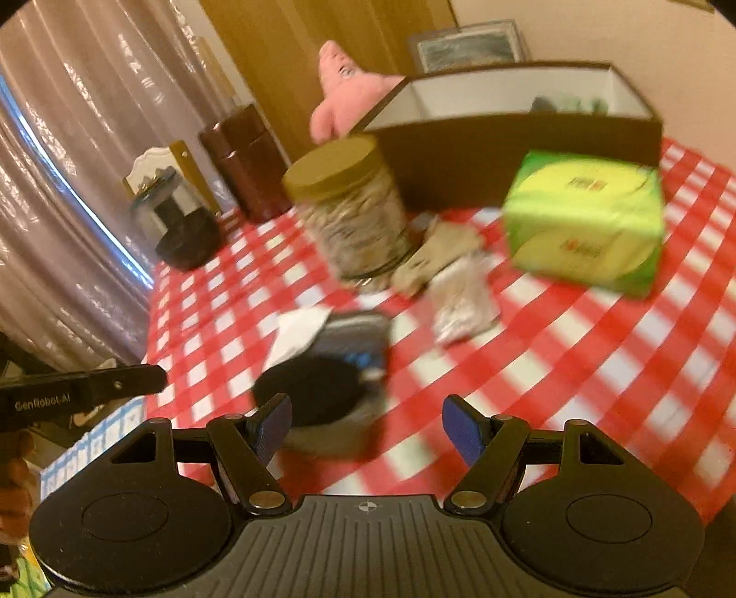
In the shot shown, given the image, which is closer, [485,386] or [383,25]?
[485,386]

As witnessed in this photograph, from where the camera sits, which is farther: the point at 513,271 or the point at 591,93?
the point at 591,93

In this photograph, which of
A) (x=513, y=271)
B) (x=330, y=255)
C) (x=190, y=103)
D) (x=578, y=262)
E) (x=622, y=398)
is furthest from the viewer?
(x=190, y=103)

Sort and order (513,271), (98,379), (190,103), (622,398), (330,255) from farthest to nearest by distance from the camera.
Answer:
(190,103) → (330,255) → (513,271) → (622,398) → (98,379)

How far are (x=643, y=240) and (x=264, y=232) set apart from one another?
1.674 feet

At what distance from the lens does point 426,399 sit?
10.23 inches

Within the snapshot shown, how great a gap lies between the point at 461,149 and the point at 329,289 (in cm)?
21.1

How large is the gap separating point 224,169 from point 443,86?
38.2 centimetres

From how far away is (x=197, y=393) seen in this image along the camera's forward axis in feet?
1.156

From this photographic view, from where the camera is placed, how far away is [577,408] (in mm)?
207

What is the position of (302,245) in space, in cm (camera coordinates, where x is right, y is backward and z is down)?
(-8.7, -45.9, -10.0)

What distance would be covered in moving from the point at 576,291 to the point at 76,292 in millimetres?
1936

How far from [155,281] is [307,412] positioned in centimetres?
53.2

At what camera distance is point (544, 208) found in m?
0.227

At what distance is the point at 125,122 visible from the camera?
98.5cm

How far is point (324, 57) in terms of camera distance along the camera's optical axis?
1.694 ft

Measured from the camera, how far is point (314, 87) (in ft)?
1.876

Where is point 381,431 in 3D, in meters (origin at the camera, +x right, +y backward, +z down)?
(0.012, -0.256, 0.087)

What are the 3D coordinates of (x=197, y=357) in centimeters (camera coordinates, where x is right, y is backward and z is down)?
(-21.1, -39.1, 4.9)

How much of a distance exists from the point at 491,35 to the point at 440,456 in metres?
0.703

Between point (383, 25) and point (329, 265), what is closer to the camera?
point (329, 265)

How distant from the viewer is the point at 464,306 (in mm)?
277

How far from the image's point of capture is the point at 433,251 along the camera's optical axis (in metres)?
0.324
